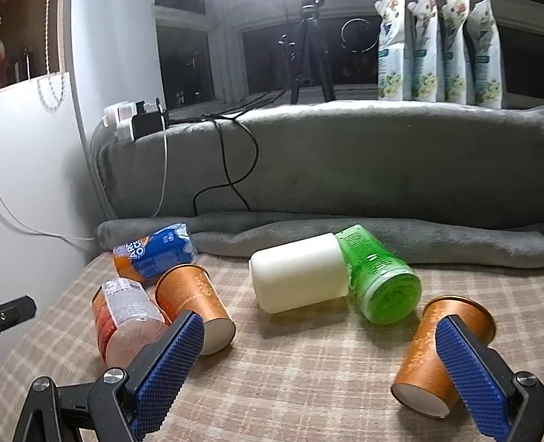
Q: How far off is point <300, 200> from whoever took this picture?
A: around 16.3 inches
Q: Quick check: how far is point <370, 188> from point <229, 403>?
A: around 12.0 inches
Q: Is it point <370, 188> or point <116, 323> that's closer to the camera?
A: point <116, 323>
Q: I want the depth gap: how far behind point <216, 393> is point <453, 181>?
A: around 3.6 inches
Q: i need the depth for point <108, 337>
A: around 8.4 inches
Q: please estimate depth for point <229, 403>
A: around 8.7 inches
